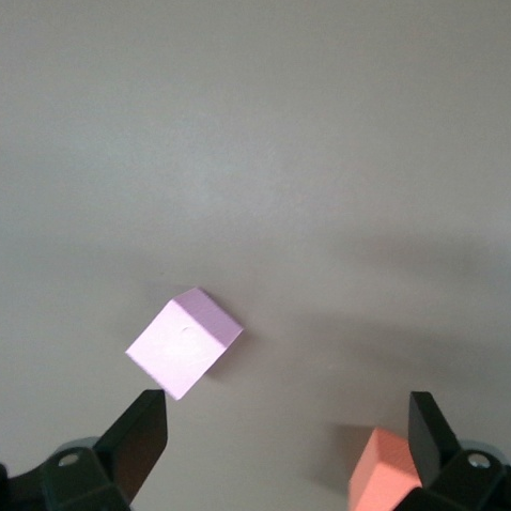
Is the pink block at pixel (192, 331) beyond where the jaws end up after a 40 centimeters advance along their pointing direction? Answer yes or no. no
Is the tool tip left of the pink block at pixel (192, 331)? Answer yes or no. no
